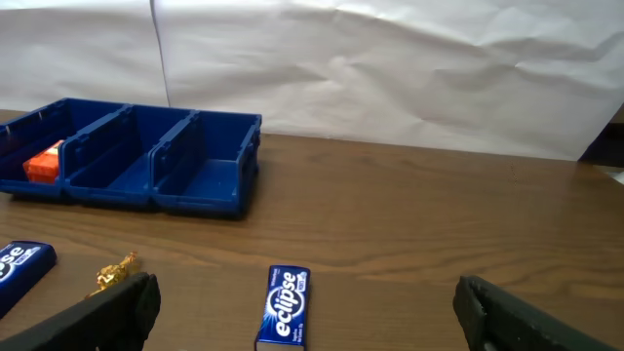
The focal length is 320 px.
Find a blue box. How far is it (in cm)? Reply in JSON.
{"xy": [283, 328], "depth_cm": 24.5}
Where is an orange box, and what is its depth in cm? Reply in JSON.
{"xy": [42, 165], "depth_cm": 37.5}
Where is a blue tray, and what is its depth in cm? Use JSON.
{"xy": [196, 176], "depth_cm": 45.3}
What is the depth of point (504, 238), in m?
0.399
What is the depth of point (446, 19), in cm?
49.6
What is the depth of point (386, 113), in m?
0.580
